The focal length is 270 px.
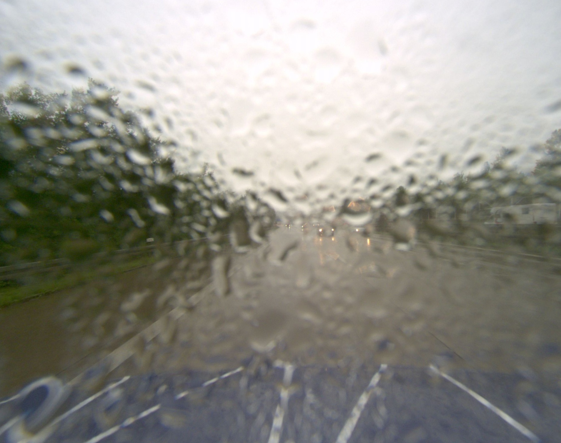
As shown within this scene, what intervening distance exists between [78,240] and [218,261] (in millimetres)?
6994

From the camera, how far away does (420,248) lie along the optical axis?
48.6 feet

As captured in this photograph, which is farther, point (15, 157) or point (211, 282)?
point (15, 157)

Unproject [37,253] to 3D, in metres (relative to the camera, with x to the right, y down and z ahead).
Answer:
(-9.28, 1.24, 10.88)

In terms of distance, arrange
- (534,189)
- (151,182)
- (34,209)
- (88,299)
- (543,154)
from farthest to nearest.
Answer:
(543,154)
(534,189)
(151,182)
(34,209)
(88,299)

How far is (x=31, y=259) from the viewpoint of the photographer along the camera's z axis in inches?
432

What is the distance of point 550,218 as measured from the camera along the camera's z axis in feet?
77.6

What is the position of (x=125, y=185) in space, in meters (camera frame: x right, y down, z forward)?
(-11.02, -2.54, 20.09)

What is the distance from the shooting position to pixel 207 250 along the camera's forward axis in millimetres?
17792

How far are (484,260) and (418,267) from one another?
3209 mm

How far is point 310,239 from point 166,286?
19194 mm

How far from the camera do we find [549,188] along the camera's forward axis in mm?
37446

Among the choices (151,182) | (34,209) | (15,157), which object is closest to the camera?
(15,157)

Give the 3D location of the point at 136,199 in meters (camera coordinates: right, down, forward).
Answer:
(-9.26, -1.42, 18.12)

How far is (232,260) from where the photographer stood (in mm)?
12968

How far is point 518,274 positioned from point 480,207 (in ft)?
178

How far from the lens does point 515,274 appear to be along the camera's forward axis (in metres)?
7.53

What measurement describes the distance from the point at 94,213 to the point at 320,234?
2426 cm

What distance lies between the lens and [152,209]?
65.6ft

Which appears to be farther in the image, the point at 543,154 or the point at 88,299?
the point at 543,154

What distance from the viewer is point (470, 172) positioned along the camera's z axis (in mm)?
74018

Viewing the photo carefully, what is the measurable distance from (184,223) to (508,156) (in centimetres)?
7906

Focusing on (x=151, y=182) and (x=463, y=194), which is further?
(x=463, y=194)
